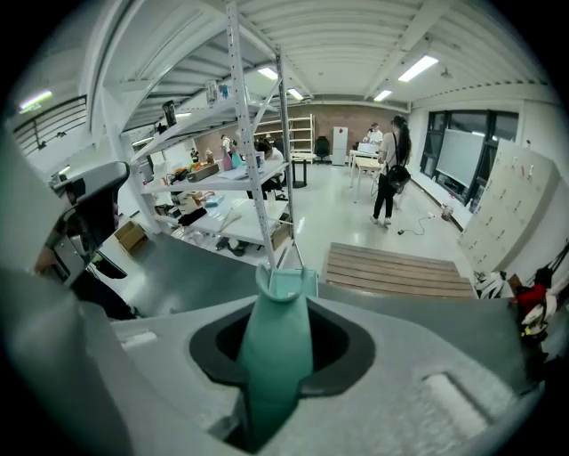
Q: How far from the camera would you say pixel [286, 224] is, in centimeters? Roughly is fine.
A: Approx. 147 cm.
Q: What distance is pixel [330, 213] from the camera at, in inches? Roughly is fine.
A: Approx. 89 in.
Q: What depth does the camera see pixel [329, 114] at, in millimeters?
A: Approx. 3999 mm.
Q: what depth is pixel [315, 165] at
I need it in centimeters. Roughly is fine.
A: Approx. 512 cm.
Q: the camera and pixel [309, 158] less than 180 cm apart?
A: No.
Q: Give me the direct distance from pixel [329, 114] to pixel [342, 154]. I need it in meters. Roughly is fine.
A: Approx. 1.62 m.
